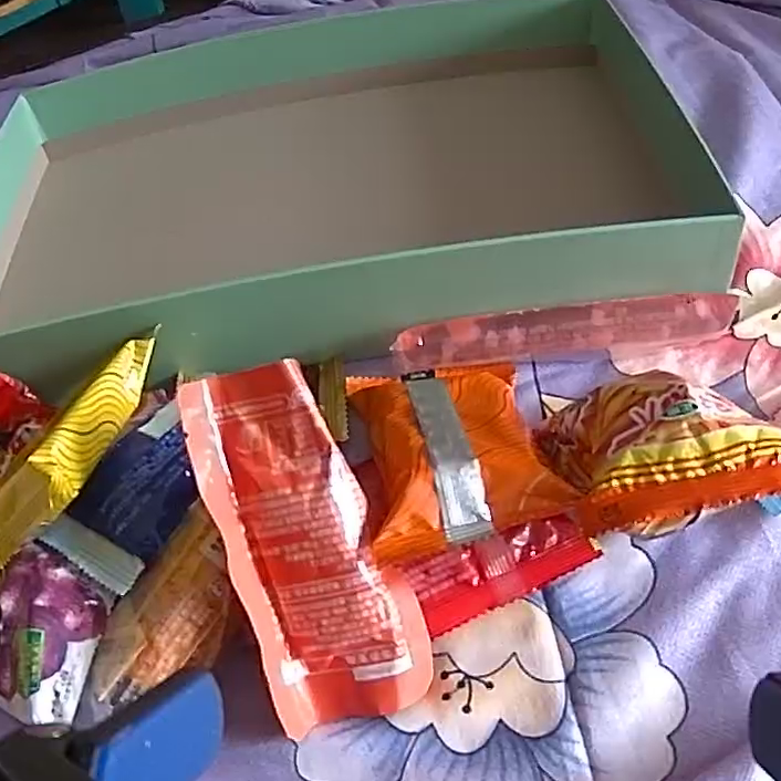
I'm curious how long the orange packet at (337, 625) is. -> 12.1cm
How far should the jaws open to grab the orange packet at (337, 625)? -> 4.6cm
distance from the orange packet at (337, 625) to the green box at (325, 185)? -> 27.3cm
